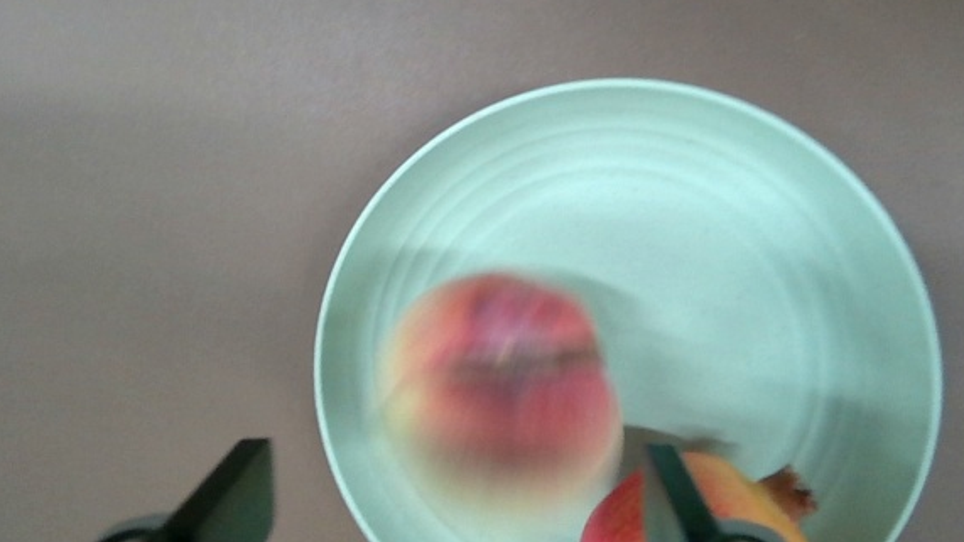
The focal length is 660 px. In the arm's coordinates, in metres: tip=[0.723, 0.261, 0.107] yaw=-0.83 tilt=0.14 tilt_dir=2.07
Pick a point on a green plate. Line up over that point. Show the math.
Green plate: at (774, 238)
Where the gripper would land: (503, 367)
Offset right in the image ≈ 0.101 m
Offset up in the image ≈ 0.044 m
Image right, in the arm's axes = (cos(yaw), sin(yaw)) = (cos(-0.83), sin(-0.83)) = (0.675, -0.738)
Image up, in the arm's axes = (-sin(yaw), cos(yaw)) = (0.738, 0.675)
Move = offset right * image right + offset up * image up = 0.101 * (0.675, -0.738) + 0.044 * (0.738, 0.675) = (0.101, -0.045) m
Target = tip + move = (0.723, 0.261) + (0.101, -0.045) = (0.824, 0.216) m
Distance to move = sqrt(0.101^2 + (-0.045)^2) = 0.111 m
Lined up before the move (within 0.02 m)? 0.111 >= 0.02, so no
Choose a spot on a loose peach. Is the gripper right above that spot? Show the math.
Loose peach: at (500, 390)
Where the gripper would land: (503, 367)
Offset right in the image ≈ -0.001 m
Offset up in the image ≈ -0.009 m
Image right, in the arm's axes = (cos(yaw), sin(yaw)) = (cos(-0.83), sin(-0.83)) = (0.675, -0.738)
Image up, in the arm's axes = (-sin(yaw), cos(yaw)) = (0.738, 0.675)
Move = offset right * image right + offset up * image up = -0.001 * (0.675, -0.738) + (-0.009) * (0.738, 0.675) = (-0.007, -0.005) m
Target = tip + move = (0.723, 0.261) + (-0.007, -0.005) = (0.716, 0.256) m
Distance to move = sqrt((-0.007)^2 + (-0.005)^2) = 0.009 m
Lined up (within 0.02 m)? 0.009 < 0.02, so yes
